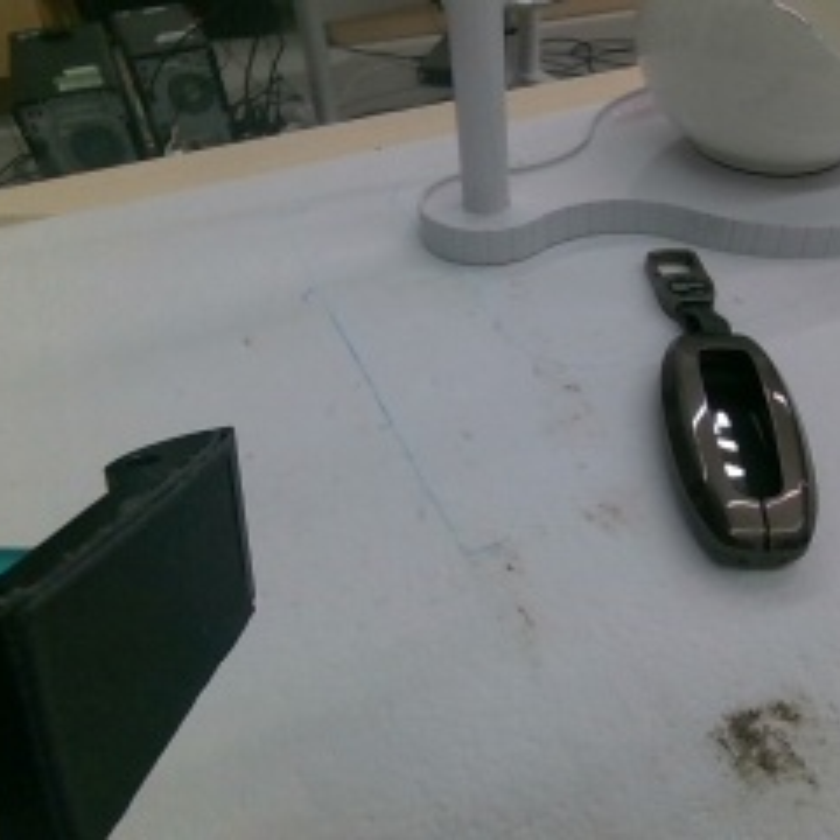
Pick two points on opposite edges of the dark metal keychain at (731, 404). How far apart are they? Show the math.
Real span ~ 3.8 cm
Opposite edges: (666, 420), (785, 391)
Span in the image = sqrt((785 - 666)**2 + (420 - 391)**2) = 122 px
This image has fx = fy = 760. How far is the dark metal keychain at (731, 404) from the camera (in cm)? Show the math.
Depth = focal length * real span / span in the image = 760 * 3.8 / 122 = 23.7 cm
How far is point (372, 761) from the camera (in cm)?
17.0
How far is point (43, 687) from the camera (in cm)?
5.9
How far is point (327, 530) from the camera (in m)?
0.216
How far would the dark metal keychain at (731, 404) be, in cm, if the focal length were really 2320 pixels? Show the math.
Depth = focal length * real span / span in the image = 2320 * 3.8 / 122 = 72.3 cm
